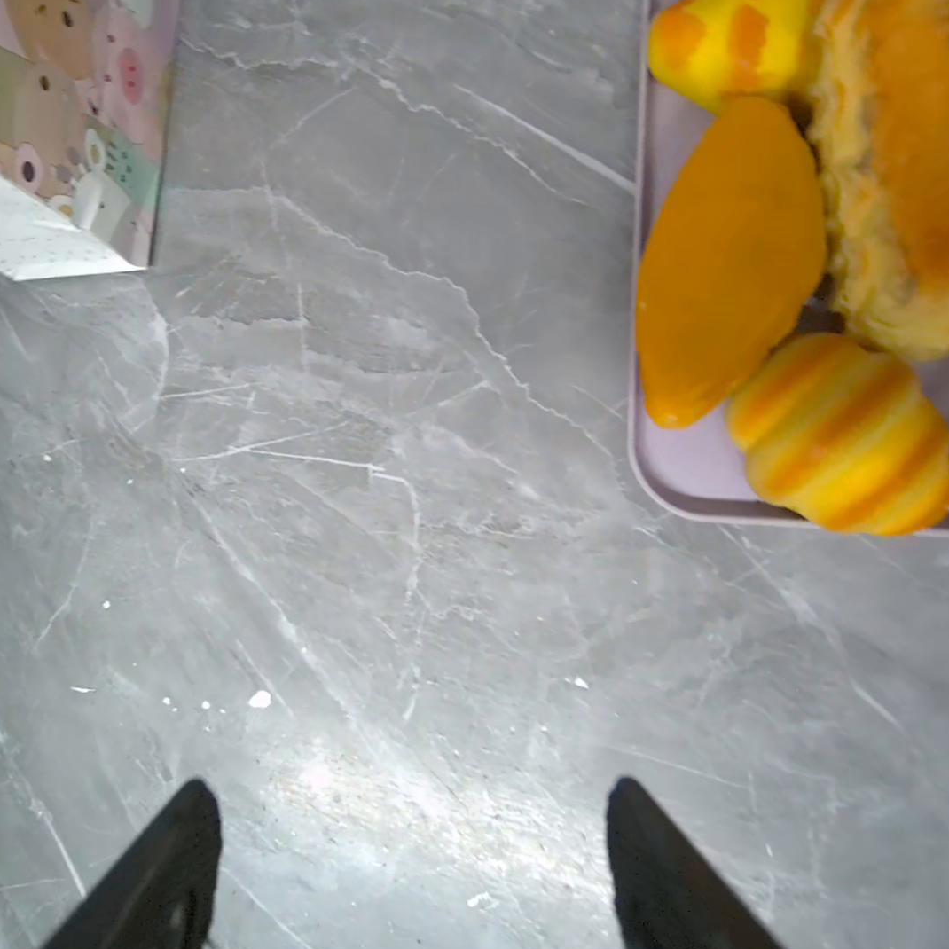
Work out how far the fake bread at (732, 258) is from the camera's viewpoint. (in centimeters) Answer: 24
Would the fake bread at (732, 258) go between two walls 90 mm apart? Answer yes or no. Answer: Yes.
